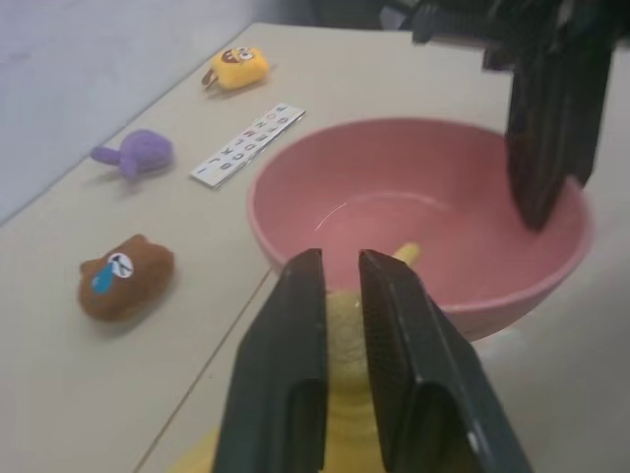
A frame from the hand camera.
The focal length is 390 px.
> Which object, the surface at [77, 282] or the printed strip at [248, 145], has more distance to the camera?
the printed strip at [248, 145]
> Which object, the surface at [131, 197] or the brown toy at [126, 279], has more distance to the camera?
the surface at [131, 197]
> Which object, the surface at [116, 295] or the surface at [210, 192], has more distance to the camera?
the surface at [210, 192]
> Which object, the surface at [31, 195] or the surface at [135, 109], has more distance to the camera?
the surface at [135, 109]
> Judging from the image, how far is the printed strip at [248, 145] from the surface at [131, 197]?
173 millimetres
